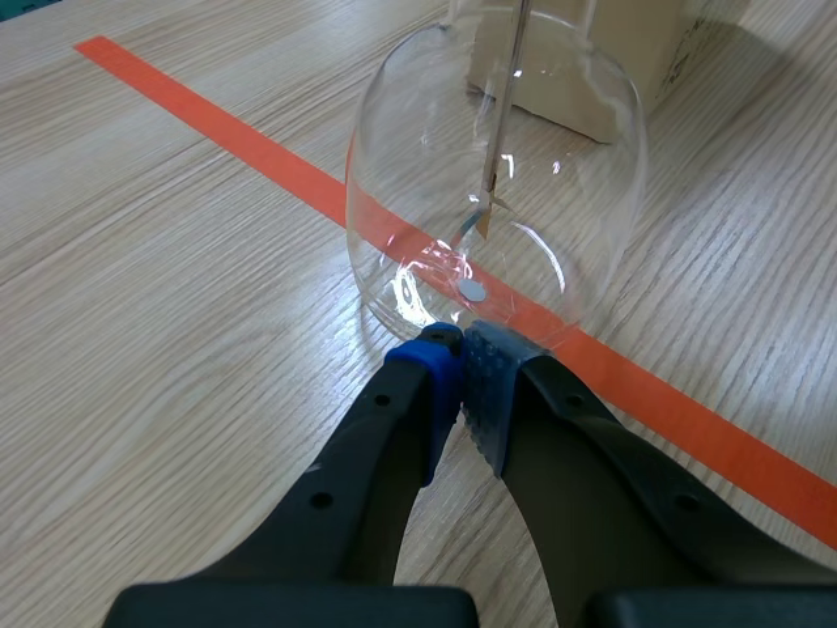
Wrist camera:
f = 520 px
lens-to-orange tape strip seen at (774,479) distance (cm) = 16
